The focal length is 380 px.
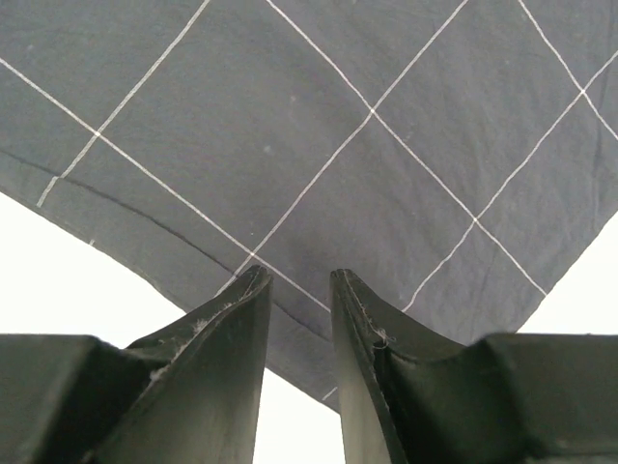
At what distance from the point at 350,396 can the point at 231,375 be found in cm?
3.9

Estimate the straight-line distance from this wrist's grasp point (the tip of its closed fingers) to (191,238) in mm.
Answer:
64

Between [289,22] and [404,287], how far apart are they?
14.8 cm

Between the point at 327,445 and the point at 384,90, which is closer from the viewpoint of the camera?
the point at 384,90

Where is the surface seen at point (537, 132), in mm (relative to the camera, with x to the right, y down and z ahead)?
(132, -55, 215)

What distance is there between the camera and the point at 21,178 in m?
0.16

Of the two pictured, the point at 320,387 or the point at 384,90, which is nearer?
the point at 384,90

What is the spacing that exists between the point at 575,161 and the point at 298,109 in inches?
6.71

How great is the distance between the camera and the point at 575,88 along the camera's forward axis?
8.46 inches

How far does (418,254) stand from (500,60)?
0.11 metres

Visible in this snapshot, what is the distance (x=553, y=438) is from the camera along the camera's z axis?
2.8 cm

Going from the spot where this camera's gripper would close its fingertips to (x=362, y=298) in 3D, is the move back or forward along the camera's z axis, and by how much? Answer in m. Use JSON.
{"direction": "back", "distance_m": 0.044}

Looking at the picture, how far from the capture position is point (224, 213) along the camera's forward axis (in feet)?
0.60

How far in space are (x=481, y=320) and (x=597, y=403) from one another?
0.22 m

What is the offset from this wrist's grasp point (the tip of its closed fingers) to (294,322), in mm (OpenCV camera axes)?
(-4, 31, 53)

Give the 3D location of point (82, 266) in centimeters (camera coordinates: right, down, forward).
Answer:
(-10.4, 1.7, 17.5)

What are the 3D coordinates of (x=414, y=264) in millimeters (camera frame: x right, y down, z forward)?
(60, 20, 211)

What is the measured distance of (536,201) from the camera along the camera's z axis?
0.730 feet

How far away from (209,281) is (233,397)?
119 millimetres

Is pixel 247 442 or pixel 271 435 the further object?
pixel 271 435

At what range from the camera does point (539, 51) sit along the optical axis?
0.21 meters

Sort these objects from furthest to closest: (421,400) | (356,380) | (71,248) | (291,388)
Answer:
(291,388)
(71,248)
(356,380)
(421,400)

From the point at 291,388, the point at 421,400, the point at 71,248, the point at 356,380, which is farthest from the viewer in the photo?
the point at 291,388

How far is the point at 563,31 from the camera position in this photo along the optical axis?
0.21 metres

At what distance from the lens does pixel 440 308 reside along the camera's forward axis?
22.0 cm

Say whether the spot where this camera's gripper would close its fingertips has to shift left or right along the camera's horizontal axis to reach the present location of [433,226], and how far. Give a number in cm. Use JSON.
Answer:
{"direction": "right", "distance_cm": 7.3}

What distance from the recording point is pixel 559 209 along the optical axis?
22.7 centimetres
